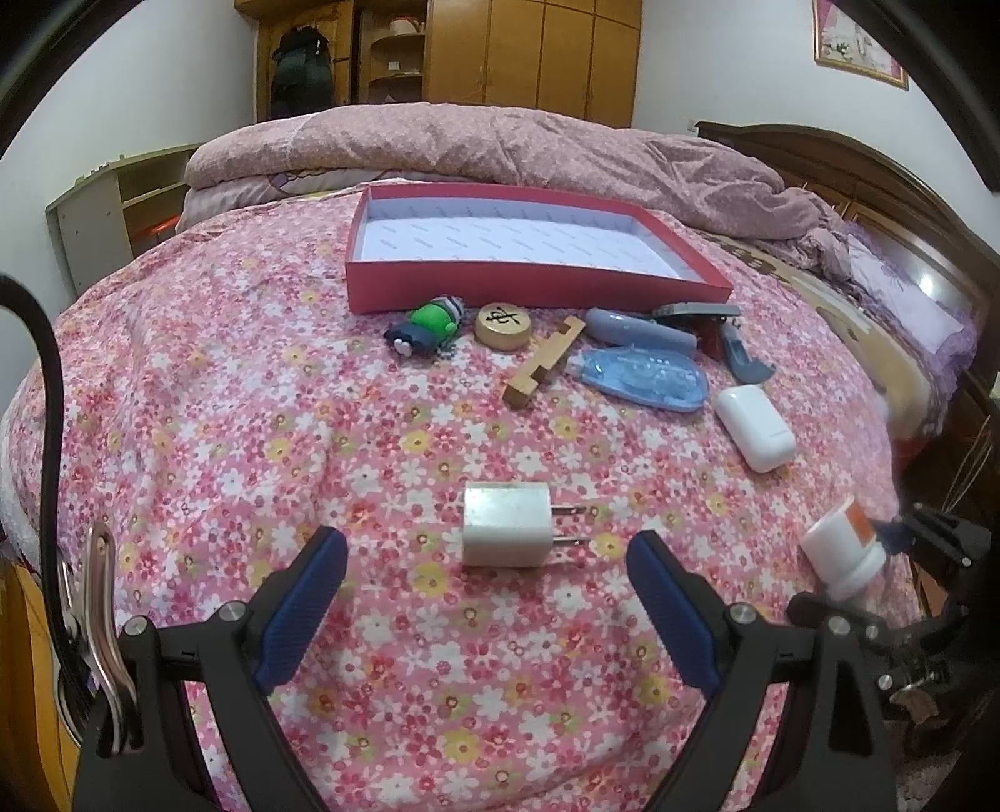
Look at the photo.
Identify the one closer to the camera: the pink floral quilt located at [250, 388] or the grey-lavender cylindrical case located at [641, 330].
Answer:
the pink floral quilt
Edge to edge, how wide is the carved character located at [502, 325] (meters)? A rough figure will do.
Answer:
0.03 meters
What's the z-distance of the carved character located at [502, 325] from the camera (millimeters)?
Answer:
197 millimeters
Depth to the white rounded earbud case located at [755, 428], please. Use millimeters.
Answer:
167 millimeters
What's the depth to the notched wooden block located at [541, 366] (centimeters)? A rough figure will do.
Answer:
18 centimeters
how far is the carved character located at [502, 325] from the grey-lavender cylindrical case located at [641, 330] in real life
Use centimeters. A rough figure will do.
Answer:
8 centimeters
